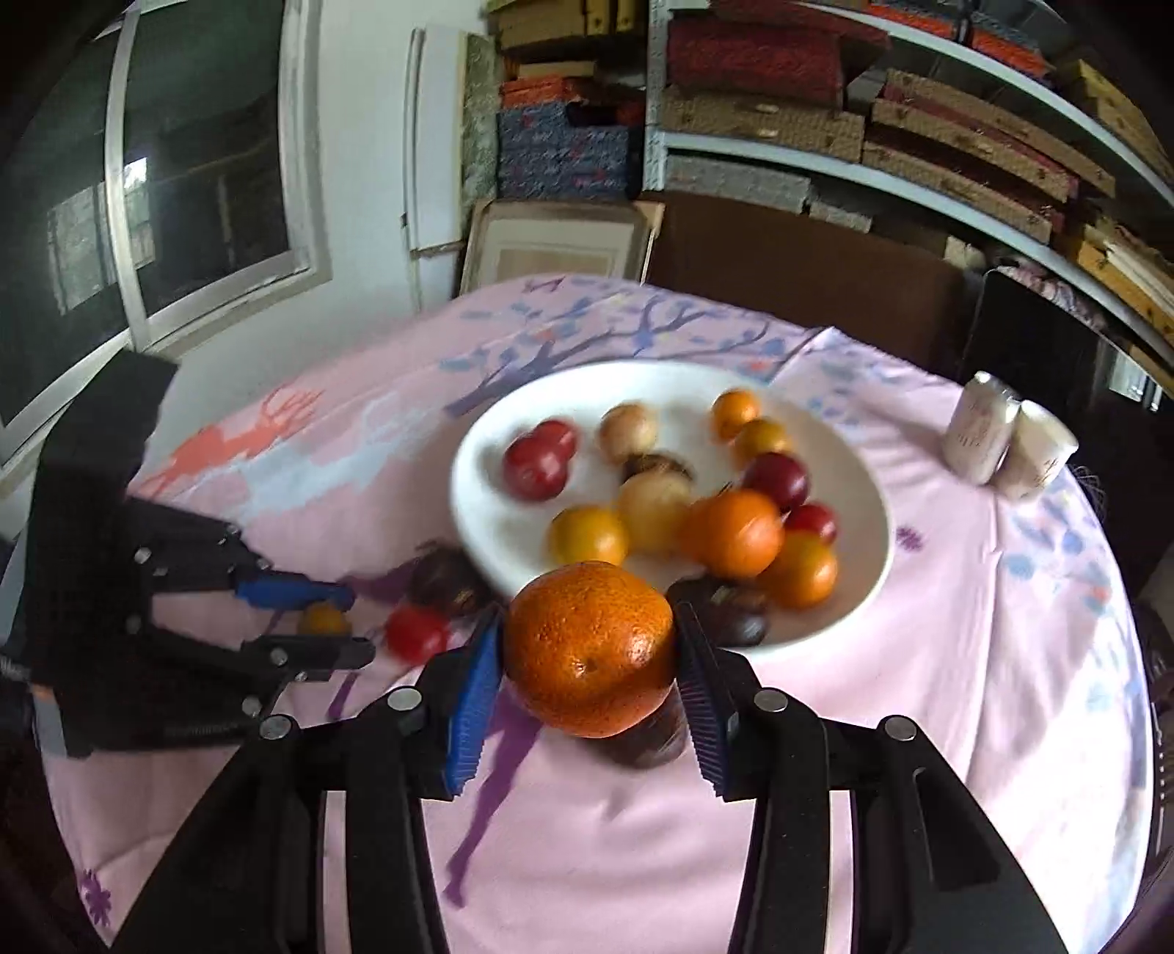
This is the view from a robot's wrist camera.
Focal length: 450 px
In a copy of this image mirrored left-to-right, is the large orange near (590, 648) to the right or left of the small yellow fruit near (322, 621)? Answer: left
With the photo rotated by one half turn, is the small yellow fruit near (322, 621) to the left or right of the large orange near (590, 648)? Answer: right
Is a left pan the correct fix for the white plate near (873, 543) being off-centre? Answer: no
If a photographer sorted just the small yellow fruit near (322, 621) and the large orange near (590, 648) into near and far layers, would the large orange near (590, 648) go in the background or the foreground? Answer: the foreground
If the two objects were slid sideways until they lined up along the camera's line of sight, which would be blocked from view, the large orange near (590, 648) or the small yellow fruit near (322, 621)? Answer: the small yellow fruit
